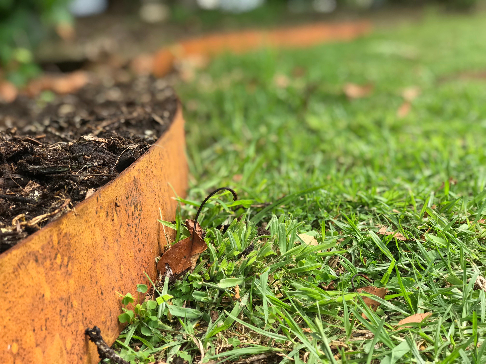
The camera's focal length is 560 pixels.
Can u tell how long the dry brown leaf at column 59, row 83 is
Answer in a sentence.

The physical length of the dry brown leaf at column 59, row 83 comes to roughly 9.8 cm.

